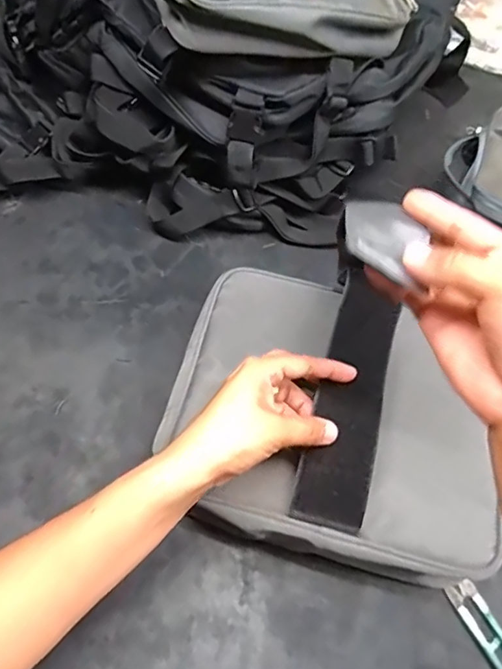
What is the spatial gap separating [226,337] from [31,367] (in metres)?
0.210

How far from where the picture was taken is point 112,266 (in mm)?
570

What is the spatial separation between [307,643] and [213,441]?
0.197 meters

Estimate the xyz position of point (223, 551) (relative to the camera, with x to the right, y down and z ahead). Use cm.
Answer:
(-2.3, 17.7, 43.8)

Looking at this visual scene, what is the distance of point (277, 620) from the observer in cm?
41.3

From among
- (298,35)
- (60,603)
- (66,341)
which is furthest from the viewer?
(66,341)

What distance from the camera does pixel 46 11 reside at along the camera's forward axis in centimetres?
47.6

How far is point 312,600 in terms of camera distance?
1.386 ft

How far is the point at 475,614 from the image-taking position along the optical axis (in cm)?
41.9

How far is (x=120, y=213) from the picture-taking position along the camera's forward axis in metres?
0.601

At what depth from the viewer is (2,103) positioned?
2.168ft

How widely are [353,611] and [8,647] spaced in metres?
0.251

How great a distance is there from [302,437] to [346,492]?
5.6 cm

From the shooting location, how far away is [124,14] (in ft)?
1.545

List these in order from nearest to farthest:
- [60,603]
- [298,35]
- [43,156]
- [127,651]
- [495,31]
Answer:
[60,603] → [127,651] → [298,35] → [43,156] → [495,31]

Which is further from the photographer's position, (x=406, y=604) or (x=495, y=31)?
(x=495, y=31)

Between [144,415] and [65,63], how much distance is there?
49.4 centimetres

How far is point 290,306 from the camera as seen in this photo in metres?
0.485

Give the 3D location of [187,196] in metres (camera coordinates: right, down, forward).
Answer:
(-0.073, -0.161, 0.564)

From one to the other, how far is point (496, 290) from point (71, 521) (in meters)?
0.274

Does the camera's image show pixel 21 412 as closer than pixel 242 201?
Yes

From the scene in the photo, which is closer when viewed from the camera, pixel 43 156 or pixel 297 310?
pixel 297 310

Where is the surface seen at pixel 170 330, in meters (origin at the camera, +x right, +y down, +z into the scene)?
(-0.085, -0.007, 0.535)
